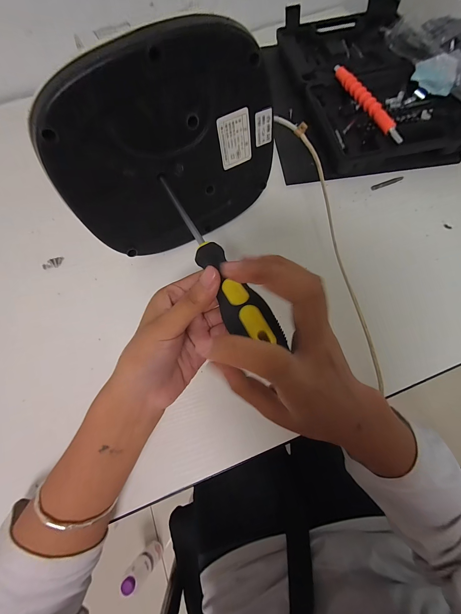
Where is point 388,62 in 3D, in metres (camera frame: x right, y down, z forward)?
(0.263, -0.408, 0.438)

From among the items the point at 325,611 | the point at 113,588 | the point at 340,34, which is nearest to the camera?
the point at 325,611

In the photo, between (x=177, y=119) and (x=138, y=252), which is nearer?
(x=177, y=119)

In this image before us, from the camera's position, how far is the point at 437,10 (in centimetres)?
38.3

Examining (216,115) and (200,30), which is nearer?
(200,30)

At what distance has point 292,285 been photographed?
13.7 cm

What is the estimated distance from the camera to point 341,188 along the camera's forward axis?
14.63 inches

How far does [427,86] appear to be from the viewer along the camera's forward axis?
38.2 centimetres

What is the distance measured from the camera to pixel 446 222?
336 millimetres

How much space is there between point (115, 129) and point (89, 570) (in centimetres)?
35.3

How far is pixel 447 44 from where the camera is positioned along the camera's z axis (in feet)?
1.21

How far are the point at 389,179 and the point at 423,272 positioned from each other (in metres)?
0.14

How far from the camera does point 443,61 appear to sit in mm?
374

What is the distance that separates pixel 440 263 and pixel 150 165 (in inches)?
13.76

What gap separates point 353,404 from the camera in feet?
0.59

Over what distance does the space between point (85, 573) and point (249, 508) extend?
27.1cm

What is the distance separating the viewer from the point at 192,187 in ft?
0.93

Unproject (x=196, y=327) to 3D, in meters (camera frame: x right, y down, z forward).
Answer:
(-0.029, 0.018, 0.226)

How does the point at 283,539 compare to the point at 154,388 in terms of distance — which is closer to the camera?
the point at 154,388

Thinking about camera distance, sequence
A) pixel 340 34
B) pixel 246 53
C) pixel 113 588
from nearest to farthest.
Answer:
pixel 246 53 < pixel 340 34 < pixel 113 588

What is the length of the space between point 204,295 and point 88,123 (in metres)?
0.17

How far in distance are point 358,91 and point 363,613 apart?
24.66 inches

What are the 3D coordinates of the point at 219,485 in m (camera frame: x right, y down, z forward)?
(-0.018, 0.299, 0.440)
